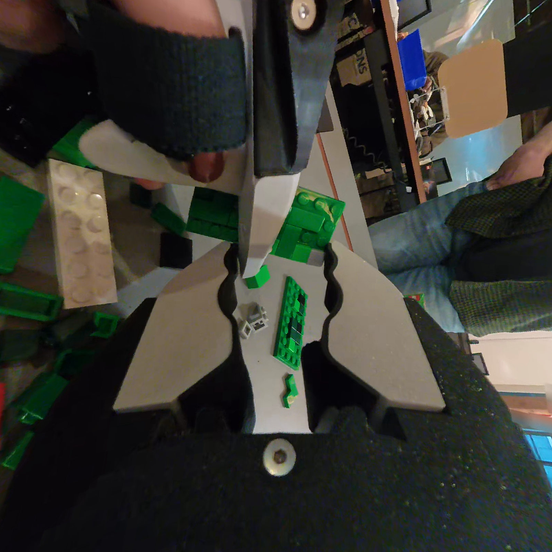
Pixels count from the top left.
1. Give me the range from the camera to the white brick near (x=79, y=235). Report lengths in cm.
Roughly 9.4 cm.
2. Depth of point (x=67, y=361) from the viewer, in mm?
Its depth is about 87 mm.
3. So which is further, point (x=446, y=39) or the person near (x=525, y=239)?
Point (x=446, y=39) is the farther one.
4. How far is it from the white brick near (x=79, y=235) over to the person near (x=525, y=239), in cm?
Approximately 80.7 cm.
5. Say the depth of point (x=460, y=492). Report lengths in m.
Roughly 0.046 m from the viewpoint.
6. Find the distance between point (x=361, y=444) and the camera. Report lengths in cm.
Looks like 5.2 cm.
